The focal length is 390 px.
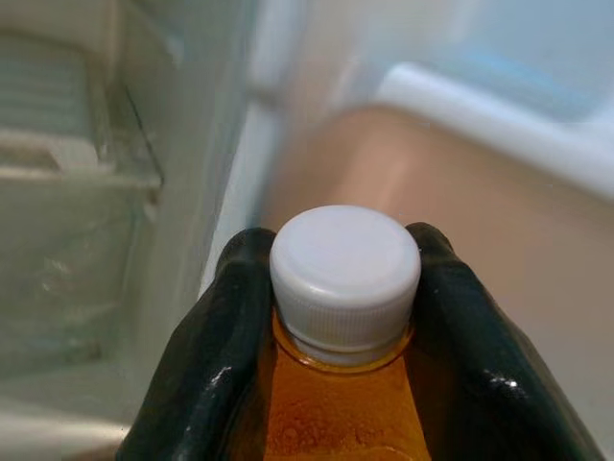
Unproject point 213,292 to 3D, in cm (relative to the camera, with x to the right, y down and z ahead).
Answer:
(-1.6, 1.2, 6.8)

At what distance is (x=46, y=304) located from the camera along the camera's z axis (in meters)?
0.33

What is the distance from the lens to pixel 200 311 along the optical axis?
2.54 inches

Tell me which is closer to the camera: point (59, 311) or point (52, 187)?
point (52, 187)

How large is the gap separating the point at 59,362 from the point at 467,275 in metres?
0.41

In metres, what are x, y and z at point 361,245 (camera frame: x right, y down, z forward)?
(0.010, 0.004, 0.073)

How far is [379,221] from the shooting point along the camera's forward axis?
0.258 ft

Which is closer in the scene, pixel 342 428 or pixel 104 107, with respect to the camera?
pixel 342 428

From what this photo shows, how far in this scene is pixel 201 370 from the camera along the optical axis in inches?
2.22

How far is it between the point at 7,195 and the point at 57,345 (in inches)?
6.83

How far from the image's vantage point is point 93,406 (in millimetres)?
344

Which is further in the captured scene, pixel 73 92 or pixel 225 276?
pixel 73 92

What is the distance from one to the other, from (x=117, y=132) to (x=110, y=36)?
0.16m

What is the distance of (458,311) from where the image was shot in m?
0.06

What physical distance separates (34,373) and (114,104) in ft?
0.82

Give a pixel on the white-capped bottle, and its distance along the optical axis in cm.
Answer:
(343,327), 6.6 cm

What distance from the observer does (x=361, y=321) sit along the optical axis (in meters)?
0.07

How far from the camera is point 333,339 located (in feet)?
0.22
